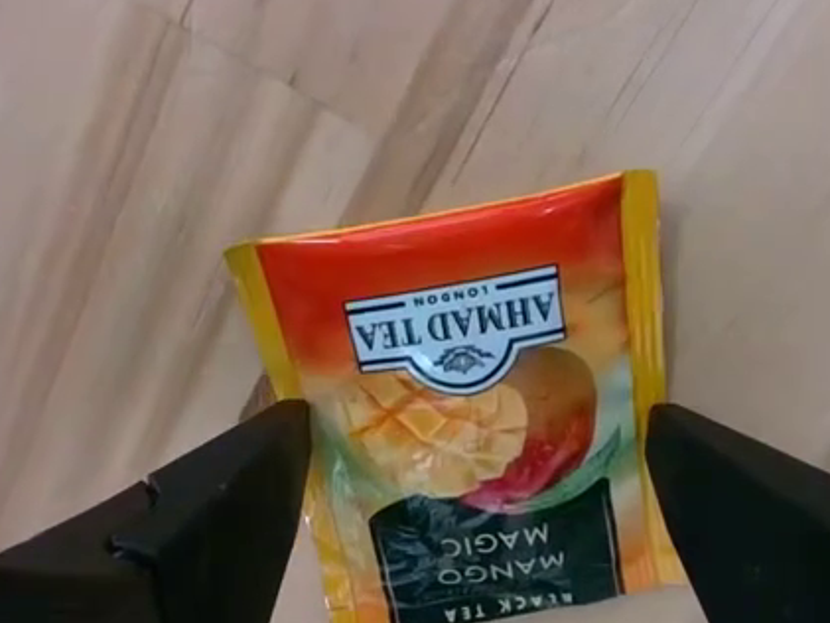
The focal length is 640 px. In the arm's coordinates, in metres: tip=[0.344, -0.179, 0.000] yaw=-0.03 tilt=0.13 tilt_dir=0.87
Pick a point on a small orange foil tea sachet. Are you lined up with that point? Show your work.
Small orange foil tea sachet: pixel (456, 326)
Going straight down, the gripper lands at: (491, 435)
Offset right in the image: about -0.007 m
Offset up in the image: about 0.022 m
Image right, in the arm's axes = (cos(yaw), sin(yaw)) = (cos(-0.03), sin(-0.03)) = (1.000, -0.030)
Image up, in the arm's axes = (-sin(yaw), cos(yaw)) = (0.030, 1.000)
Move = offset right * image right + offset up * image up = -0.007 * (1.000, -0.030) + 0.022 * (0.030, 1.000) = (-0.006, 0.022) m
New position = tip + move = (0.344, -0.179) + (-0.006, 0.022) = (0.338, -0.157) m
Distance to move = sqrt((-0.006)^2 + 0.022^2) = 0.023 m
Lined up (within 0.02 m)? 0.023 >= 0.02, so no
